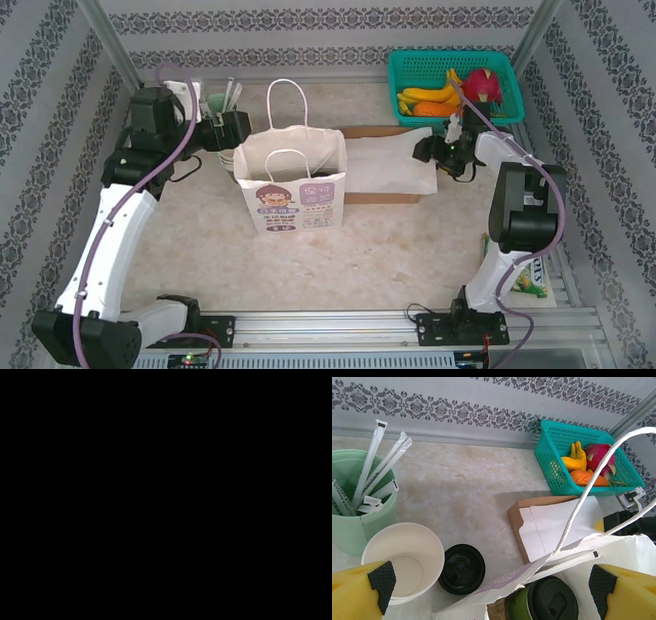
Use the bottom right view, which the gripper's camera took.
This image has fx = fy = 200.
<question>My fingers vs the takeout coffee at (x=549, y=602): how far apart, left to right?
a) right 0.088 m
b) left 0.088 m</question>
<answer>a) right 0.088 m</answer>
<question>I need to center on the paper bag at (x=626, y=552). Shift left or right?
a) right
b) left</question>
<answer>a) right</answer>
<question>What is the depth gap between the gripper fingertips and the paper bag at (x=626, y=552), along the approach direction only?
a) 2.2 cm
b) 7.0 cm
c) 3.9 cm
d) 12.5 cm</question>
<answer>d) 12.5 cm</answer>
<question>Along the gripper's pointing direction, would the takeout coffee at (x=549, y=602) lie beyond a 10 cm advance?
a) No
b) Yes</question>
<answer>b) Yes</answer>
